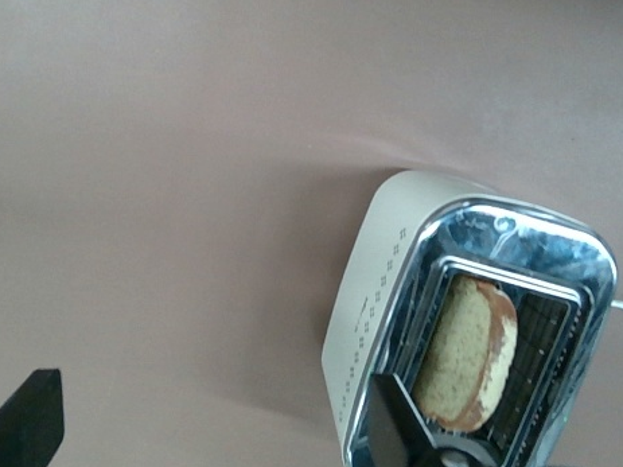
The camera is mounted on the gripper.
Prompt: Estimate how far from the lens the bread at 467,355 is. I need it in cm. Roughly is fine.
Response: ~35 cm.

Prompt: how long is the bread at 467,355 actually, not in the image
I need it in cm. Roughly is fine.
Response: ~10 cm.

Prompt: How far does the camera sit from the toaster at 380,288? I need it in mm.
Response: ~402 mm.

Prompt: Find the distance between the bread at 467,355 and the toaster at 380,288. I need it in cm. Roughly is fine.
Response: ~8 cm.

